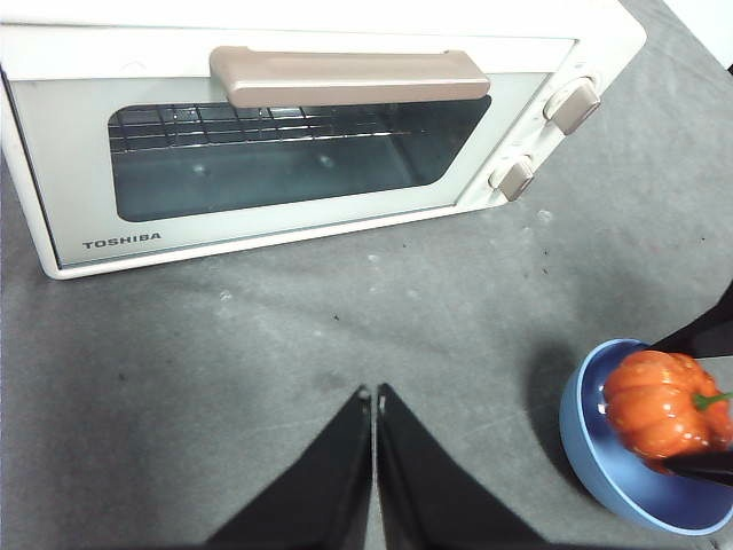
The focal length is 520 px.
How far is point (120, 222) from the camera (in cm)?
29.4
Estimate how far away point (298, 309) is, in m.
0.38
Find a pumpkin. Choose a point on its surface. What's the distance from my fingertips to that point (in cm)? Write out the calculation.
Where the fingertips would meet: at (379, 400), depth ≈ 12.3 cm
Pumpkin: at (659, 405), depth ≈ 33.2 cm
Forward = object depth − fingertip depth = 33.2 − 12.3 = 20.9 cm
Right of the fingertips ≈ 17.9 cm
Down from the fingertips ≈ 5.2 cm
Straight-line distance = √(forward² + right² + down²) = √(20.9² + 17.9² + 5.2²) = 28.0 cm
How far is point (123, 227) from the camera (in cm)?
29.8
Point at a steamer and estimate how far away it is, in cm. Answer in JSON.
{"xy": [286, 138], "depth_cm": 41.6}
